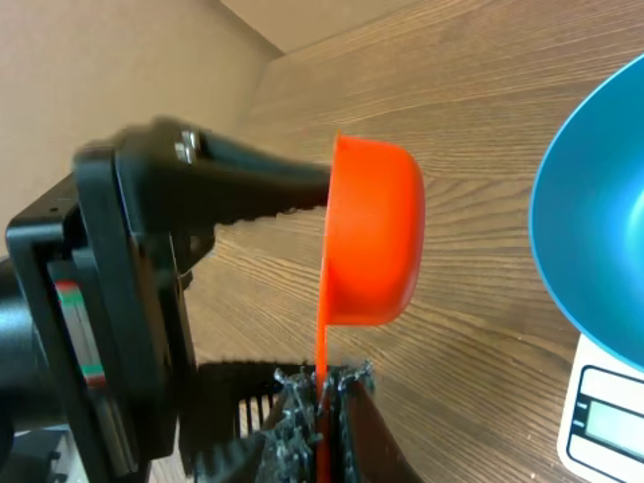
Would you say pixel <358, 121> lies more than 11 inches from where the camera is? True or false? true
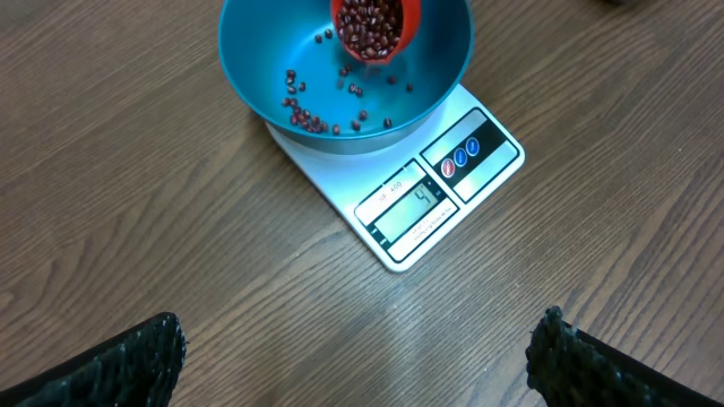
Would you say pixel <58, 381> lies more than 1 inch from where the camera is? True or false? true
